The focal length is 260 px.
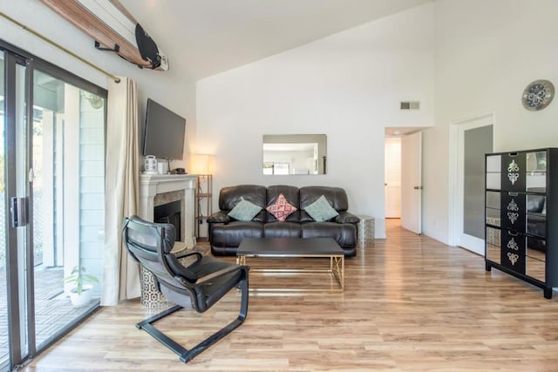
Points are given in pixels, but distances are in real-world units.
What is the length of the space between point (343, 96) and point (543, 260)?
3515mm

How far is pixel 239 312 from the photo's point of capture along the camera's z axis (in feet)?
7.45

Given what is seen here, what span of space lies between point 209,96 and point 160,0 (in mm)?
2241

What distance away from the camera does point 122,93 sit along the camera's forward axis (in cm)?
236

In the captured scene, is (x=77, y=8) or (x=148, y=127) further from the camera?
(x=148, y=127)

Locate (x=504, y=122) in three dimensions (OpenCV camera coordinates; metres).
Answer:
(2.79, -0.79, 3.28)

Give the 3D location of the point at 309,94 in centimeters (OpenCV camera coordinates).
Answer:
(56, -166, 480)

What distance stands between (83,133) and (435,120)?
5.14 m

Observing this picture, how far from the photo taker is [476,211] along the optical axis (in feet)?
12.9

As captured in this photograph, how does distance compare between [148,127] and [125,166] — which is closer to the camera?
[125,166]

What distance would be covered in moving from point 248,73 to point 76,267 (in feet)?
12.8

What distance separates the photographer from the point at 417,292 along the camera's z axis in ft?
8.65

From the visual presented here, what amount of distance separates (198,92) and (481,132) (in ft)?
15.1

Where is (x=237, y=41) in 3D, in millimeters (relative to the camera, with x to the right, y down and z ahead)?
(-612, -2140, 3910)

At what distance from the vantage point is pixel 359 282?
2877mm

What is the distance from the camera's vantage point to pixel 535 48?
2865 mm

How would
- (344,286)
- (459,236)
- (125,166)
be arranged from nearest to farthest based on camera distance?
1. (125,166)
2. (344,286)
3. (459,236)

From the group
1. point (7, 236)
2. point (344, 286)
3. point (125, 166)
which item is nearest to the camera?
point (7, 236)

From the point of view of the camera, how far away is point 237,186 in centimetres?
453

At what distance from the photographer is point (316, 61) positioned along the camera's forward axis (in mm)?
4746

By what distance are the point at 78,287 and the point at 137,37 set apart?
2392 mm

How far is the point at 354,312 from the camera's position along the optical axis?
2.26m

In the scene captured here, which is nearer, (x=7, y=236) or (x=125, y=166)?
(x=7, y=236)
